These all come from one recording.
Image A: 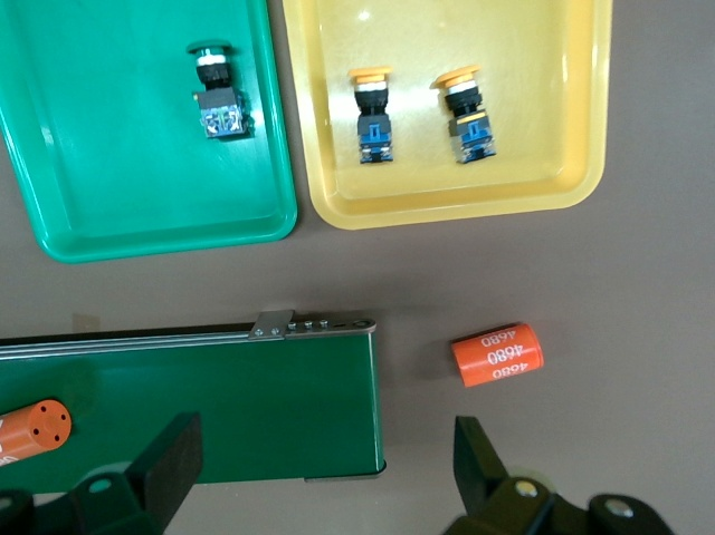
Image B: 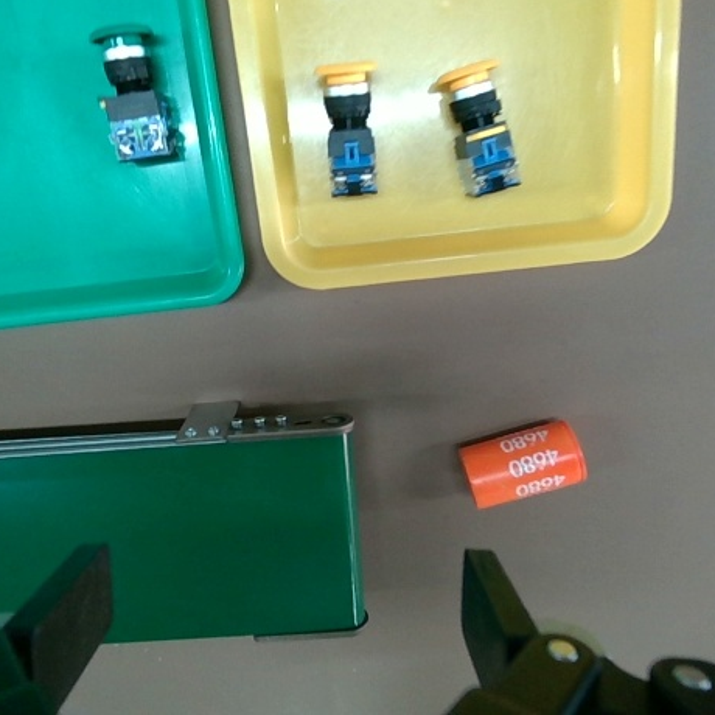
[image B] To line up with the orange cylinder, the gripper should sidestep right.
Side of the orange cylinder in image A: right.
